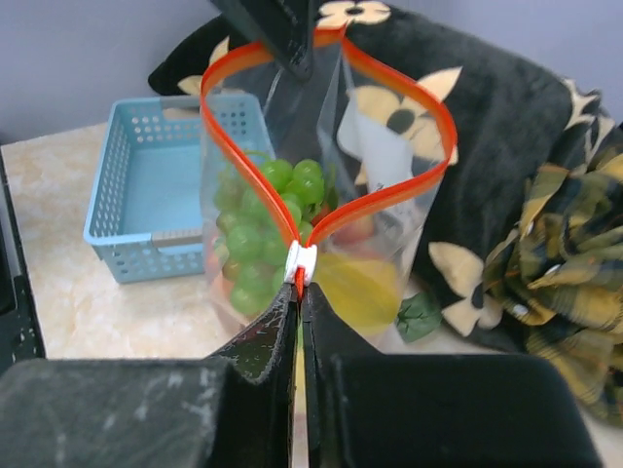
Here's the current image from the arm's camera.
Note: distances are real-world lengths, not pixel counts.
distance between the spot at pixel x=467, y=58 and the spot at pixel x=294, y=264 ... 435 mm
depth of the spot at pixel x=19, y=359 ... 364 mm
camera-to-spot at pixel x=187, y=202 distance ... 534 mm
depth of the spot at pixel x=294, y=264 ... 141 mm
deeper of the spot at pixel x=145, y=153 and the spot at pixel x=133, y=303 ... The spot at pixel x=145, y=153
